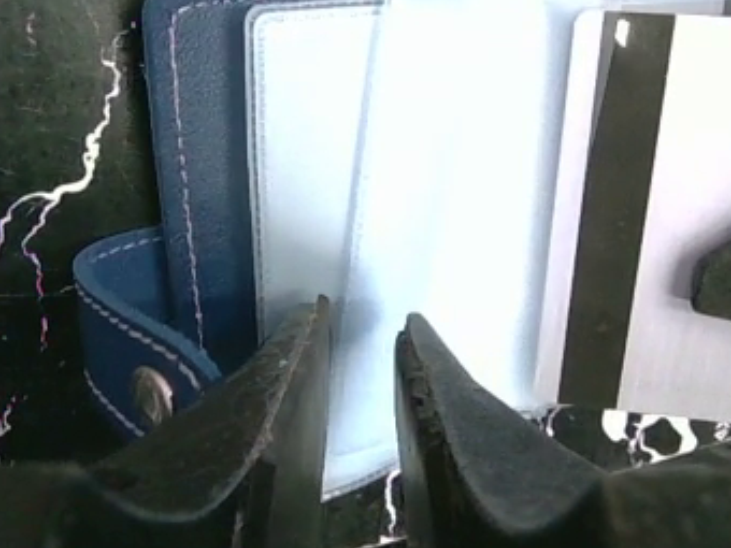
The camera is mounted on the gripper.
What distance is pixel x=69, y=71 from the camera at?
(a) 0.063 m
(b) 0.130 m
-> (b)
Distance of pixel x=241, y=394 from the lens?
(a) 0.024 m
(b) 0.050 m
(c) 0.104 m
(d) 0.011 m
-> (c)
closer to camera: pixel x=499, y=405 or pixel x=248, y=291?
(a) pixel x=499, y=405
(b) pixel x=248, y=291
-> (a)
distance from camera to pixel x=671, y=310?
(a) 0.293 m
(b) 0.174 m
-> (b)
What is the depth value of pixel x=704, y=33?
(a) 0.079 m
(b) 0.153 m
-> (b)
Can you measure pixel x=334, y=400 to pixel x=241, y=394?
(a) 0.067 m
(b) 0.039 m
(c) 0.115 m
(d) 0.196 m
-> (a)
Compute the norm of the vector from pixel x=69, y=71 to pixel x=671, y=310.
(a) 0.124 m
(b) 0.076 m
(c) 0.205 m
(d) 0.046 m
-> (a)
